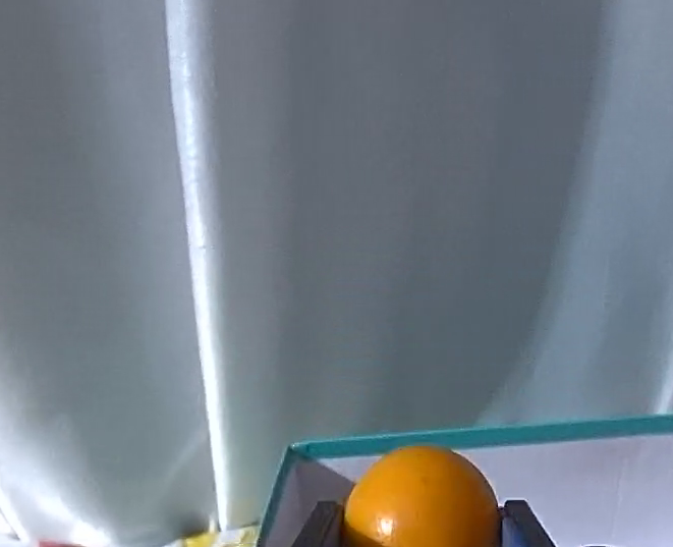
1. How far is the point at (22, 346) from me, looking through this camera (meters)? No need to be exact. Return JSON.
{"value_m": 0.36}
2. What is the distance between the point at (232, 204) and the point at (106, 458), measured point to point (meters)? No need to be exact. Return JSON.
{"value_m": 0.18}
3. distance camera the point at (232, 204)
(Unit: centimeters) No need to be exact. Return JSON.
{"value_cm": 34}
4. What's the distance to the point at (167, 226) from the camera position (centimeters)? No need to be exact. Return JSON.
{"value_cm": 36}
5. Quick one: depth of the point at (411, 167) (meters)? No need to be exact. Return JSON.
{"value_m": 0.37}
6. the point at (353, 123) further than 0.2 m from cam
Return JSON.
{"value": true}
